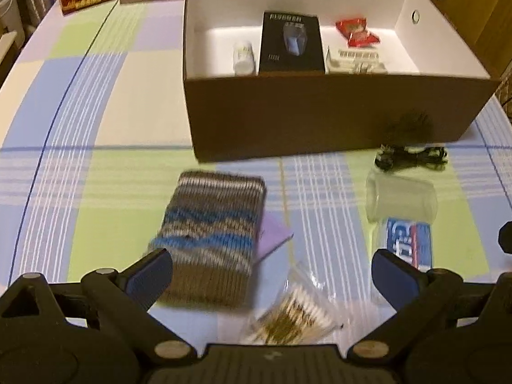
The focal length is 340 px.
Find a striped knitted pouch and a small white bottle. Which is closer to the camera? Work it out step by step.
Striped knitted pouch: at (213, 237), depth ≈ 28.2 cm
Small white bottle: at (243, 56), depth ≈ 41.0 cm
Depths: 28.2 < 41.0
Closer: striped knitted pouch
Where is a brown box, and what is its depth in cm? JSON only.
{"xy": [327, 119], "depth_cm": 32.1}
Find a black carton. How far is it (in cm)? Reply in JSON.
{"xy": [291, 41], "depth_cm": 40.3}
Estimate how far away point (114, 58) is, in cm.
42.0
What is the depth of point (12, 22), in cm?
95.3
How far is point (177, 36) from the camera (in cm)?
45.7
